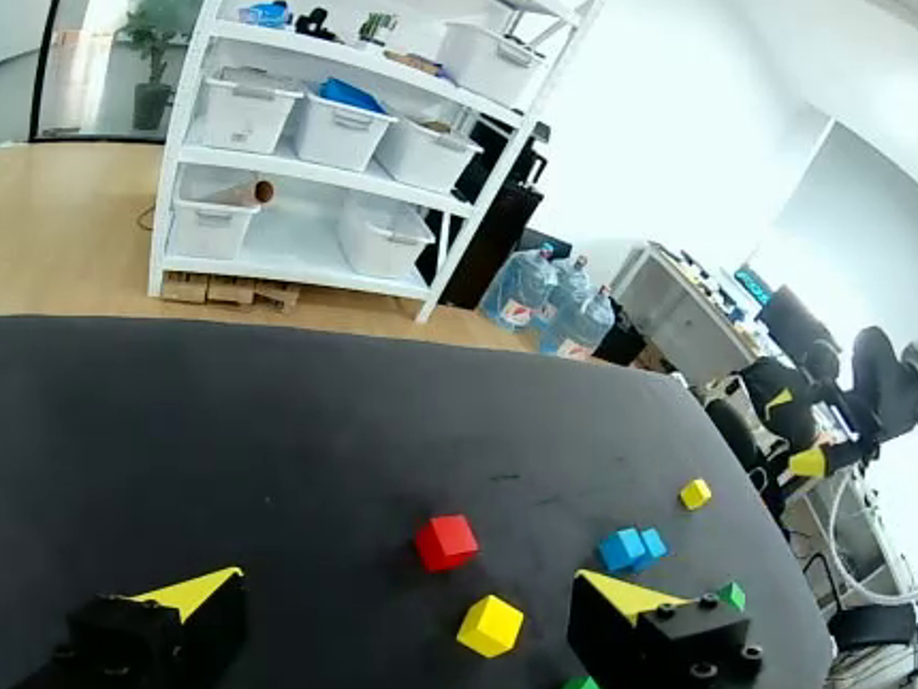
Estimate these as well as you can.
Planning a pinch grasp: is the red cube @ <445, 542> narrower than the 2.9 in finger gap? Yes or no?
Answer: Yes
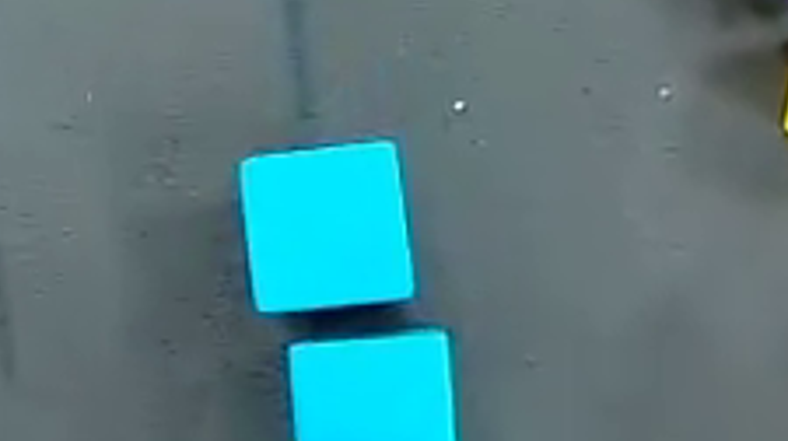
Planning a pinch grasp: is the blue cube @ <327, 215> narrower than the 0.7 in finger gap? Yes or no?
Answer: No
